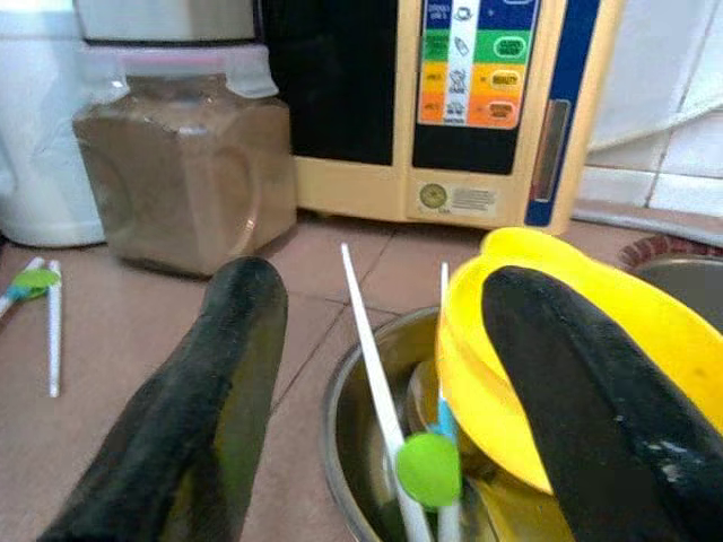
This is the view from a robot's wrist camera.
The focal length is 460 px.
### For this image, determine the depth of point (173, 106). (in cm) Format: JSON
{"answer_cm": 25.6}

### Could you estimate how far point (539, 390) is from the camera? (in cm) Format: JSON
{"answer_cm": 8.5}

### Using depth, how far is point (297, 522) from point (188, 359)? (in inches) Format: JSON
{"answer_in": 4.9}

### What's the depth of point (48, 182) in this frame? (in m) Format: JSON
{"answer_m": 0.313}

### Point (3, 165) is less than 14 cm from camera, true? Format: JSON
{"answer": false}

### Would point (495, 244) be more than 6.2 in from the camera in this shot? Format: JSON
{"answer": true}

